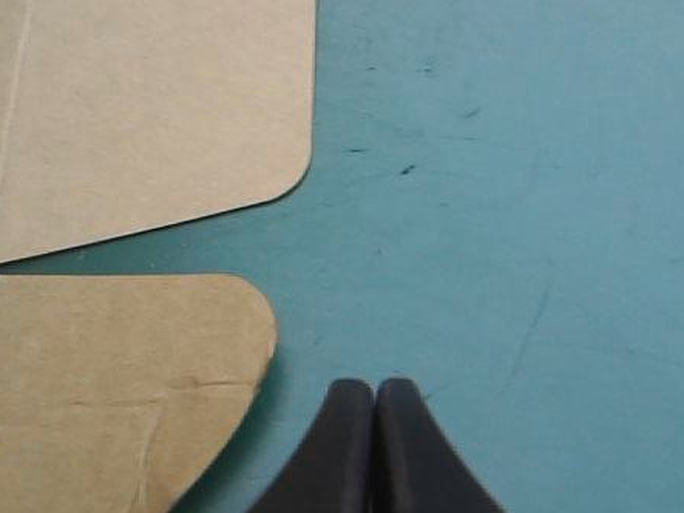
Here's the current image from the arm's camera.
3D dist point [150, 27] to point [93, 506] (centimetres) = 16
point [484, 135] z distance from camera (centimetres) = 26
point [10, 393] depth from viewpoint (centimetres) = 22
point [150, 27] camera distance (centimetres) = 27
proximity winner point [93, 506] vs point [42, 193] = point [93, 506]
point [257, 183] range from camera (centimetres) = 25
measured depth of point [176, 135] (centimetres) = 26
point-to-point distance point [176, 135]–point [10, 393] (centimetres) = 9
